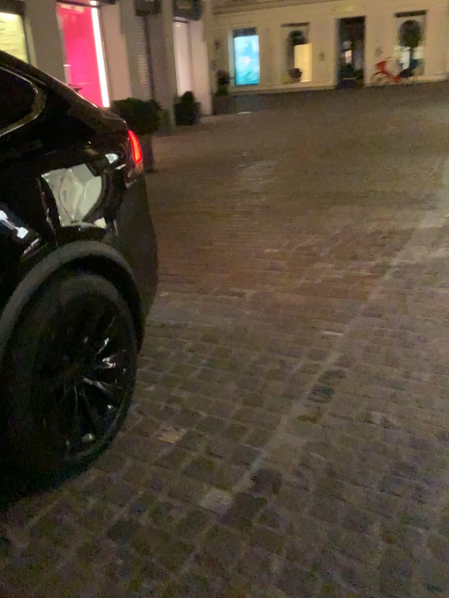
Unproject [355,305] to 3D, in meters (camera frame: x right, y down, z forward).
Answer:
(0.75, 0.04, 3.40)

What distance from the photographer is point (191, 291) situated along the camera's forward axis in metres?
3.78

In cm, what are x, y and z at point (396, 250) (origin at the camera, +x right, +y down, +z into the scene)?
(124, -35, 429)

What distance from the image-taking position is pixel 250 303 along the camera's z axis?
139 inches

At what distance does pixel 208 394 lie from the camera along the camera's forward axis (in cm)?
259

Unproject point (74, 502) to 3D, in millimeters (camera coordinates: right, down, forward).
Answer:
(-507, 691, 1989)

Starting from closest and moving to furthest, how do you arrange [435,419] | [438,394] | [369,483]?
[369,483] → [435,419] → [438,394]

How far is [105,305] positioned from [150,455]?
1.94ft

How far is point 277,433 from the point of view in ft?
7.54

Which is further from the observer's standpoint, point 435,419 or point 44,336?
point 435,419

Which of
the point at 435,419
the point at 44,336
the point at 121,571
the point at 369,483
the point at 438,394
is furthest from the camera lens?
the point at 438,394

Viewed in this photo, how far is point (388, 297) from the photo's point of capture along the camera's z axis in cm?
349

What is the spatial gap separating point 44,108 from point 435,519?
6.28 feet

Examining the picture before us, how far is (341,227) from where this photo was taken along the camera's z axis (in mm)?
4884

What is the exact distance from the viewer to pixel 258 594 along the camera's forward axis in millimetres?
1609

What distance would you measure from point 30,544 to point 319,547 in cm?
88

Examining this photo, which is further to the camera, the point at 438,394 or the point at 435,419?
the point at 438,394

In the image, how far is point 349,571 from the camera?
1.66 meters

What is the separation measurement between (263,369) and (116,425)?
0.78m

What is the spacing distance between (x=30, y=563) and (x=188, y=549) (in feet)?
1.55

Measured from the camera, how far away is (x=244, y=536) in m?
1.81

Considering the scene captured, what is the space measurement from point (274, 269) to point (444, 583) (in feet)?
8.63
